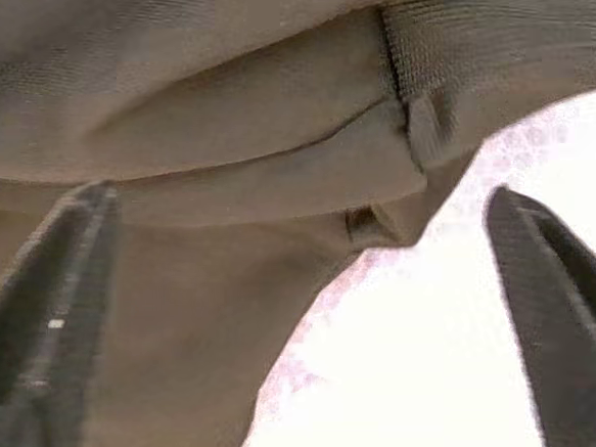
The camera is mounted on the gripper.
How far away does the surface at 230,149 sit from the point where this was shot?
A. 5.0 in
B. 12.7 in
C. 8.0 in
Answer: C.
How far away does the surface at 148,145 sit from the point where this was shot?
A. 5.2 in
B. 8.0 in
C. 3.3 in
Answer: B.
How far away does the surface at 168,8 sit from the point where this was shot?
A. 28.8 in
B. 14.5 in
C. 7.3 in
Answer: C.
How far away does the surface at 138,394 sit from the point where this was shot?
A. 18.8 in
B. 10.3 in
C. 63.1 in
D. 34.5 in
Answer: B.
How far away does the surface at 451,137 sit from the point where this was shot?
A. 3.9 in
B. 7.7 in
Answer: B.
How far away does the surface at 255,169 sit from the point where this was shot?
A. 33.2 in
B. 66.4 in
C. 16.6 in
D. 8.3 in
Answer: D.
